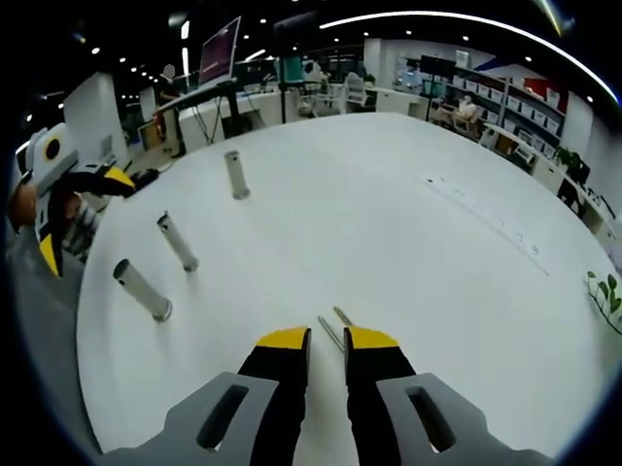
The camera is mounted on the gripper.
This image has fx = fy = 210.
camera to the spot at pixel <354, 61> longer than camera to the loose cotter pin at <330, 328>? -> yes
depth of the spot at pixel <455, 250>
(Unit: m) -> 0.192
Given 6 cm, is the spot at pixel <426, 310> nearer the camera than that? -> no
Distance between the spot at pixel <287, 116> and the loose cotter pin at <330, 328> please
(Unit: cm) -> 225.3
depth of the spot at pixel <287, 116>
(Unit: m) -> 1.900
